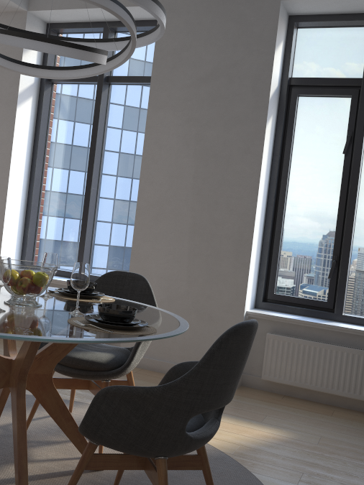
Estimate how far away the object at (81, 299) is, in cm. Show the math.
Endpoints: (47, 294), (115, 300)
Real span ≈ 35.6 cm
Span in the image = √((115 − 47)² + (300 − 294)²) = 68 px
Focal length ≈ 640 px
Depth = focal length × real span ÷ span in the image = 640 × 35.6 ÷ 68 = 335.1 cm
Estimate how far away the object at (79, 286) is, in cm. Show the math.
Endpoints: (80, 262), (78, 315)
Real span ≈ 22.8 cm
Span in the image = √((80 − 78)² + (315 − 262)²) = 53 px
Depth = focal length × real span ÷ span in the image = 640 × 22.8 ÷ 53 = 275.3 cm
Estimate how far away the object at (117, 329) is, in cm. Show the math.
Endpoints: (70, 323), (155, 330)
Real span ≈ 34.4 cm
Span in the image = √((155 − 70)² + (330 − 323)²) = 85 px
Depth = focal length × real span ÷ span in the image = 640 × 34.4 ÷ 85 = 259.0 cm
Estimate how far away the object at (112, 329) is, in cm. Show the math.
Endpoints: (68, 323), (156, 331)
Real span ≈ 35.4 cm
Span in the image = √((156 − 68)² + (331 − 323)²) = 88 px
Depth = focal length × real span ÷ span in the image = 640 × 35.4 ÷ 88 = 257.5 cm
